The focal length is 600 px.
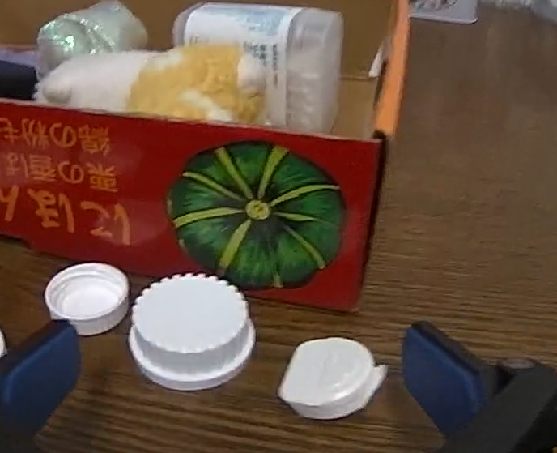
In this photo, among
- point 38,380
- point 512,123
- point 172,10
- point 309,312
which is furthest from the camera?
point 172,10

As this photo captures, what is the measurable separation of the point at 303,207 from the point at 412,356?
7.0 centimetres

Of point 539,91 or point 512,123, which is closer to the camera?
point 512,123

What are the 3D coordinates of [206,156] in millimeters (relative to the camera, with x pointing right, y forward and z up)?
(-22, 185, 21)

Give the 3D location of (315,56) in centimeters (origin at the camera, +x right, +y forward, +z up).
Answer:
(1.8, 28.4, 8.2)

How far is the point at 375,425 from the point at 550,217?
0.150 metres

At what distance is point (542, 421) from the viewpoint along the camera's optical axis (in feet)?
0.260

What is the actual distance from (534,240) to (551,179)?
6.2cm

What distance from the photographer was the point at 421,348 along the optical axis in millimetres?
128

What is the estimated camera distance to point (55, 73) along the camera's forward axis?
274 mm

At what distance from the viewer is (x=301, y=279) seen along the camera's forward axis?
8.15 inches

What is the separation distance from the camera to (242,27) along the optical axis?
0.940 feet

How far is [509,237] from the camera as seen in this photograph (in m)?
0.254

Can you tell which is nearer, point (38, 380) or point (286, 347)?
point (38, 380)

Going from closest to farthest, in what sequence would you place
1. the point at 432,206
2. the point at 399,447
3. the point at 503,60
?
the point at 399,447
the point at 432,206
the point at 503,60

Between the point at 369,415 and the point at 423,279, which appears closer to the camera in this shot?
the point at 369,415

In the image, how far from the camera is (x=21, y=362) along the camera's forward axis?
107mm

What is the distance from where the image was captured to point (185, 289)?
19.8 centimetres

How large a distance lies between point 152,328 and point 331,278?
62 mm

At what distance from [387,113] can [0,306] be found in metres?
0.154

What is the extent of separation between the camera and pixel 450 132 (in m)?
0.338

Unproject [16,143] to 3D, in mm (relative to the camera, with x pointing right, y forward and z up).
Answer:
(-93, 198, 29)

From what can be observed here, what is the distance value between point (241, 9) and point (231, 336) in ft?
0.605
